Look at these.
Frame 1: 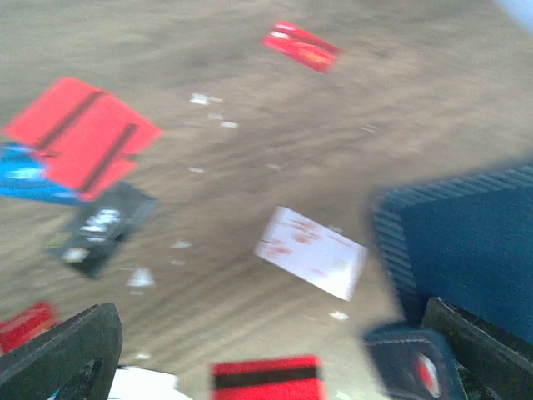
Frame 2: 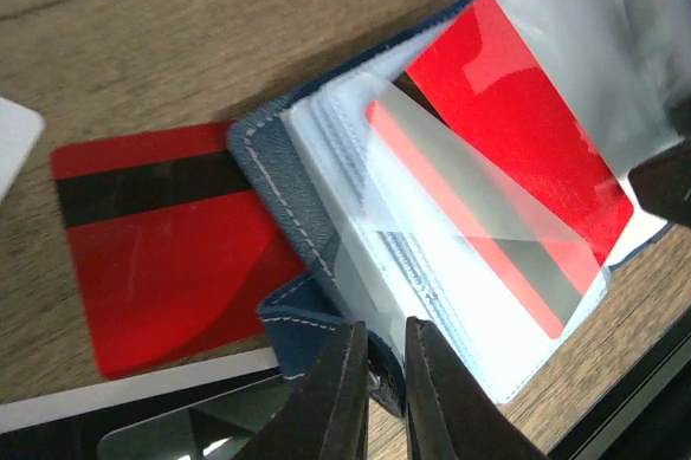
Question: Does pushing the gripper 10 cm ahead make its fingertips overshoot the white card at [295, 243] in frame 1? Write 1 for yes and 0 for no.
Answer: 0

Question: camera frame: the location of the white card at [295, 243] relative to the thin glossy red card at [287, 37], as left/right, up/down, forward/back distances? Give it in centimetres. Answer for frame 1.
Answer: right 0.1; down 24.5; back 11.1

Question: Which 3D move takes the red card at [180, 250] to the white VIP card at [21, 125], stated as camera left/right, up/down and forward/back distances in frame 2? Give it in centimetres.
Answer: left 3.0; up 2.8; back 1.1

